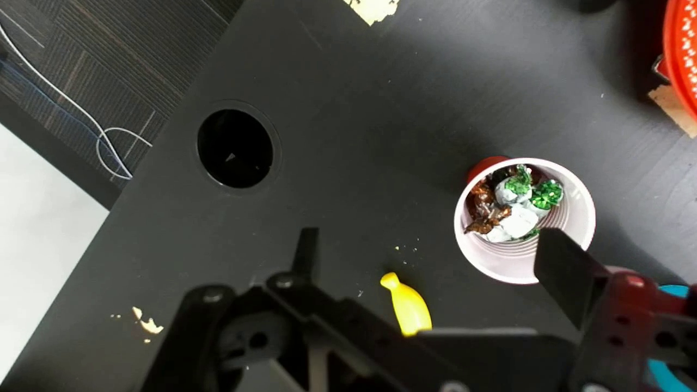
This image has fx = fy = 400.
the surface at (512, 243) further than 0.1 m from cam
(Y/N) Y
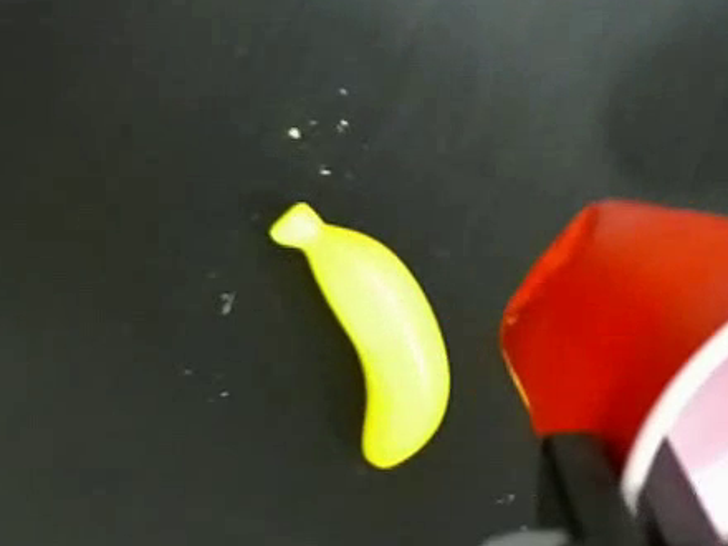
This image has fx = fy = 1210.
the surface at (571, 505) further than 0.26 m from cam
(Y/N) N
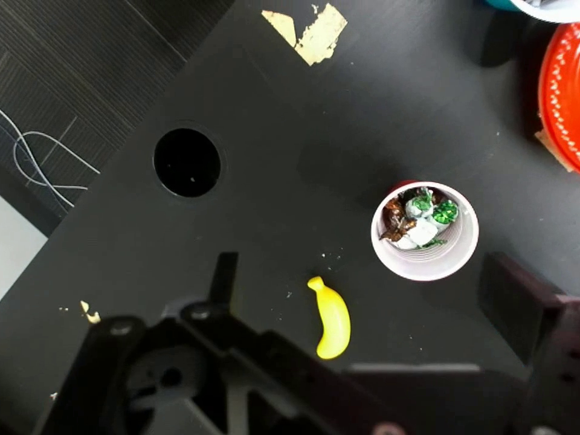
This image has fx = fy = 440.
the yellow banana at (333, 319) further than 1 m from cam
(Y/N) N
